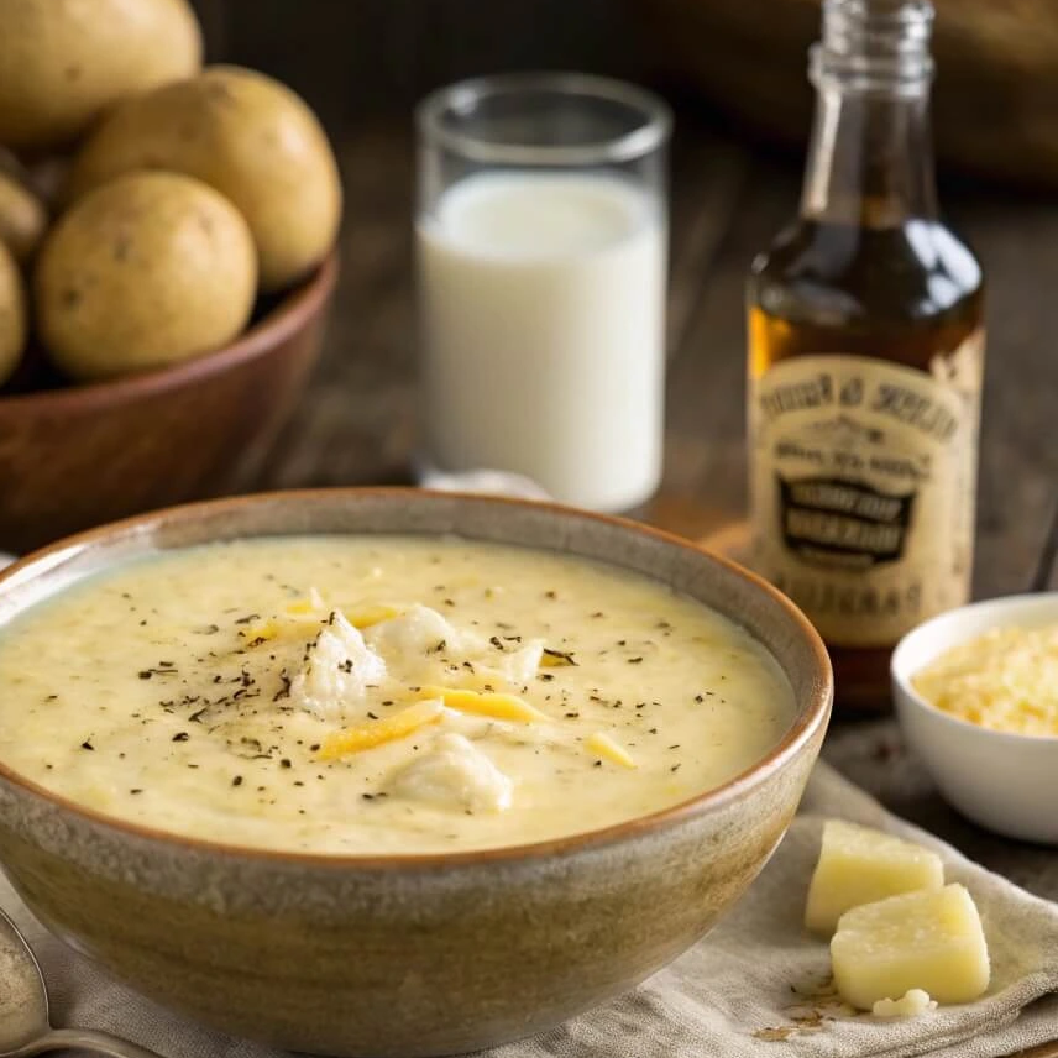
The longest measurement of the glass of milk near [545, 282] is around 113 mm.
The real width of the glass of milk near [545, 282] is roughly 65 mm.
The distance separating the glass bottle near [868, 356] and the glass of milk near [545, 282] is roughly 158 mm.
Measured in 3D, the distance from the raw potato near [231, 161] to the bowl of soup near [380, 755] is 274 mm.
